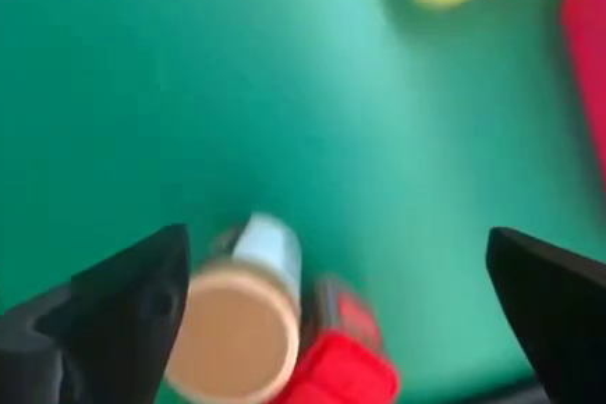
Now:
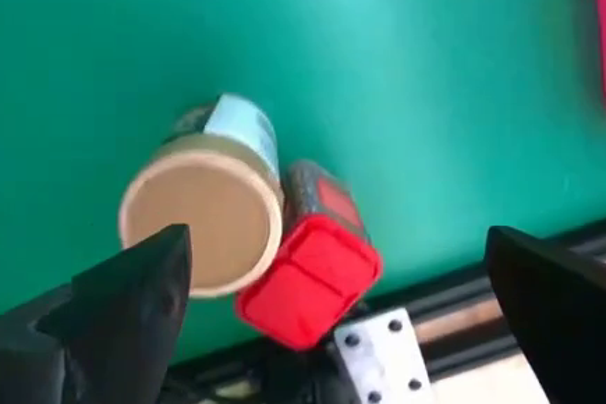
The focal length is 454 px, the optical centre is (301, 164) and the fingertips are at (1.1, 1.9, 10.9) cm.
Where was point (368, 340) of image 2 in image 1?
out of view
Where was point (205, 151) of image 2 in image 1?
[233, 273]
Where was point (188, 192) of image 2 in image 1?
[219, 312]
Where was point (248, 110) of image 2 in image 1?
[275, 230]
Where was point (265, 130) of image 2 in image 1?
[290, 249]
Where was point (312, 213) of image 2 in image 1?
[332, 329]
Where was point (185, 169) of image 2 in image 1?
[216, 291]
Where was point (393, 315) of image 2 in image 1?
out of view
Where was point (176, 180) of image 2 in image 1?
[208, 301]
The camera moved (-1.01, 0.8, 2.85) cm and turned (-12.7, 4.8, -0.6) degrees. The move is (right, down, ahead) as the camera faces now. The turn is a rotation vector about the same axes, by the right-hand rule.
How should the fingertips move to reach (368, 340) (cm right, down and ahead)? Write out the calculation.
In image 1: out of view, so can't triangulate
Estimated depth ~ 30.2 cm
Right of the camera = (x - centre x) * depth / focal length = (368 - 301) * 30.2 / 454 = 4.5 cm
Down from the camera = (y - centre y) * depth / focal length = (340 - 164) * 30.2 / 454 = 11.7 cm
Offset = (right, down, depth) - fingertips = (4.5, 11.7, 30.2) - (1.1, 1.9, 10.9) = (3.4, 9.8, 19.3) cm
Is that point where the fingertips would close? no
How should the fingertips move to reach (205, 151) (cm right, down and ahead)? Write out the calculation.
In image 1: (233, 273)
Lens distortion: small, but the shift is too small to rely on once the turn is undone
Estimated depth ~ 15.6 cm
Right of the camera = (x - centre x) * depth / focal length = (205 - 301) * 15.6 / 454 = -3.3 cm
Down from the camera = (y - centre y) * depth / focal length = (151 - 164) * 15.6 / 454 = -0.4 cm
Offset = (right, down, depth) - fingertips = (-3.3, -0.4, 15.6) - (1.1, 1.9, 10.9) = (-4.4, -2.3, 4.7) cm
Is that point where the fingertips would close? no
